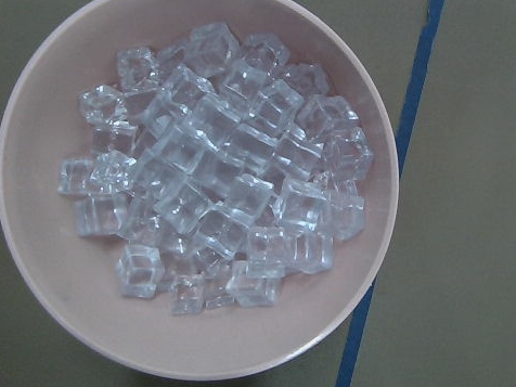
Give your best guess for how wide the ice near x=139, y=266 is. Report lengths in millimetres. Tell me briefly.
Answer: Somewhere near 27 millimetres.
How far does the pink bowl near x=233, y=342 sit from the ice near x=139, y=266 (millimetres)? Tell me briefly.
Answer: Estimated: 73 millimetres.
